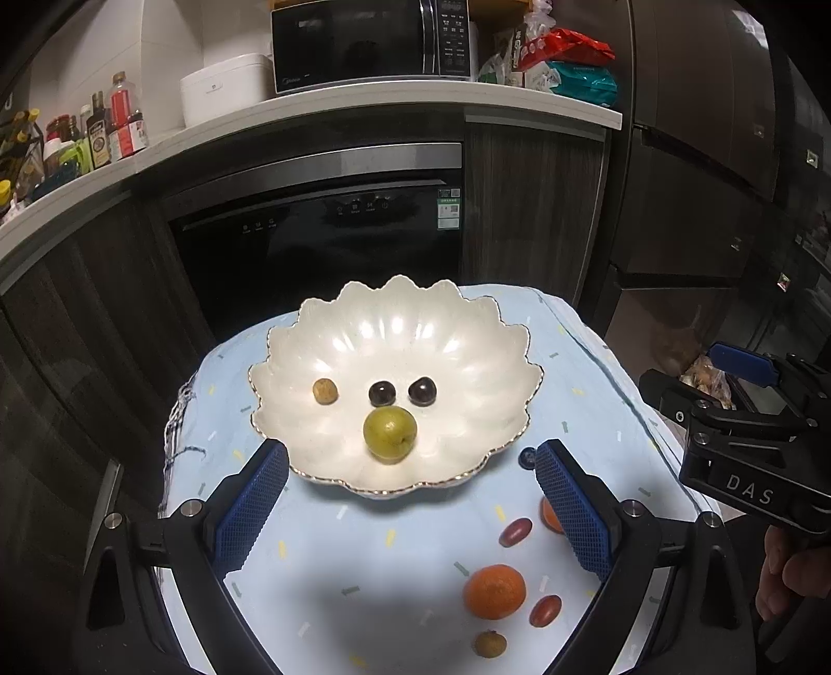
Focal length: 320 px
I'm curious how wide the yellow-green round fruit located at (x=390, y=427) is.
46mm
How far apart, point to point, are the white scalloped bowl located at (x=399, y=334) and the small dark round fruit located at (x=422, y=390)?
107mm
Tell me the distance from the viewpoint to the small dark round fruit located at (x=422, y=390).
323mm
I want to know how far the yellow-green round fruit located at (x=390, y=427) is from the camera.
265mm
